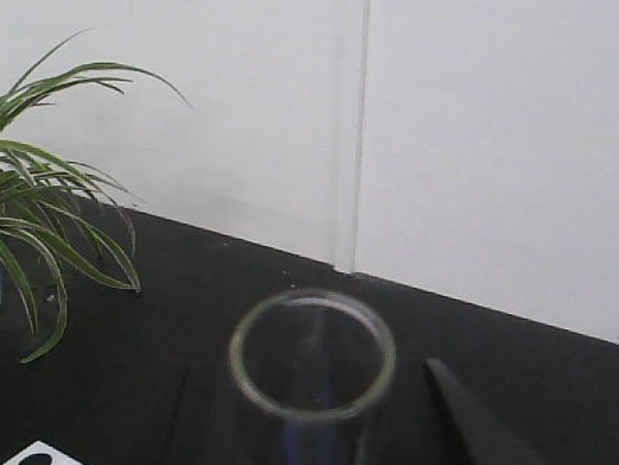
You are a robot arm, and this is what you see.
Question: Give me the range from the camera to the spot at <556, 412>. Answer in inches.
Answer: 27.9 inches

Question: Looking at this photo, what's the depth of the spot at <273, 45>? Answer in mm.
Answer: 911 millimetres

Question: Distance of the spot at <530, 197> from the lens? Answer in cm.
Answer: 81.5 centimetres

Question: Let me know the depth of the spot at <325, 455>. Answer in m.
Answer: 0.084 metres

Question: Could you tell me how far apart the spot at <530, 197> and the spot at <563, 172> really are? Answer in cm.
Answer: 4.9 centimetres

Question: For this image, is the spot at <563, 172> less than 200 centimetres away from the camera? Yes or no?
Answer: yes

